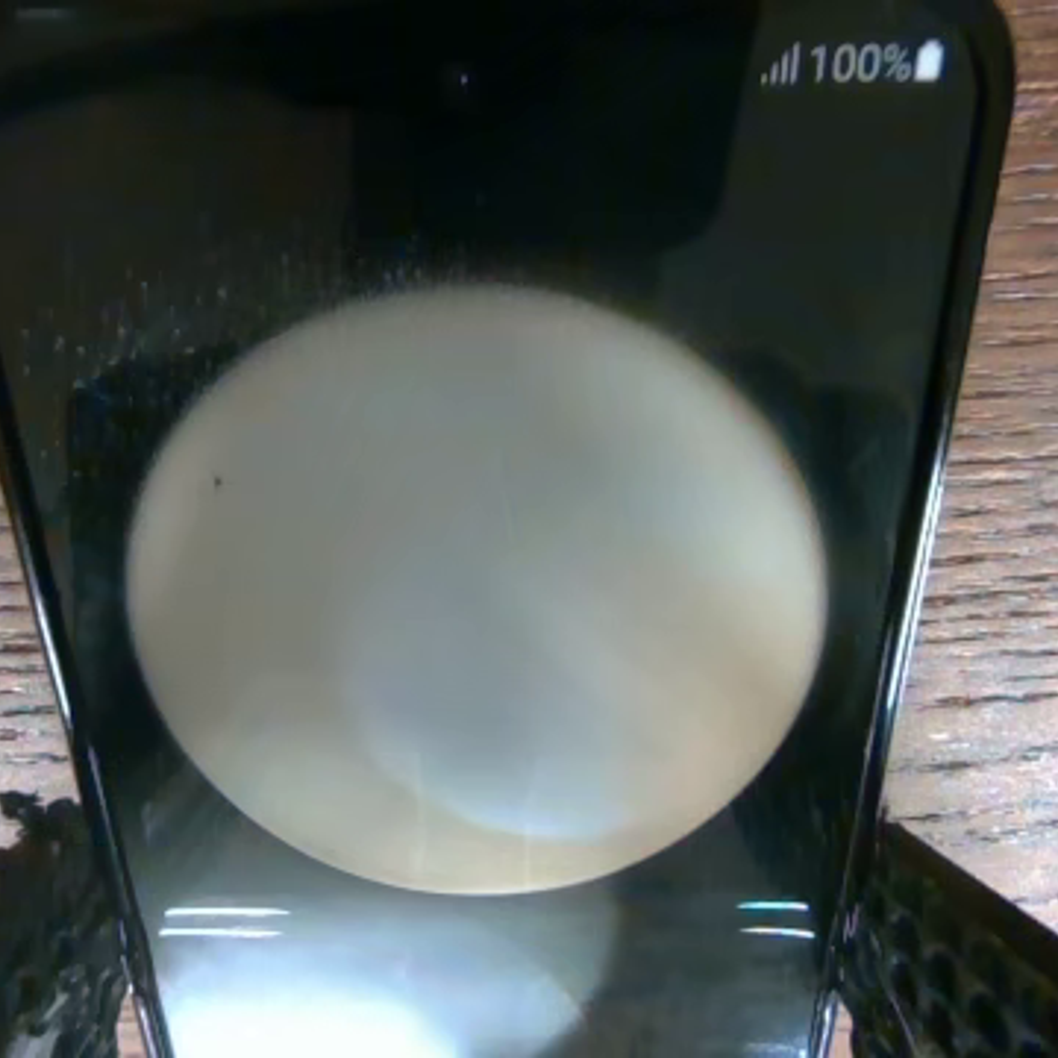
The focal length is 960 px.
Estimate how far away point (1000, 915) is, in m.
0.073
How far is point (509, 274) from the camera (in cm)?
6.6
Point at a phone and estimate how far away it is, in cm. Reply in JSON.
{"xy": [686, 174], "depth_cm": 6.4}
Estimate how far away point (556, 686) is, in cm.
7.7
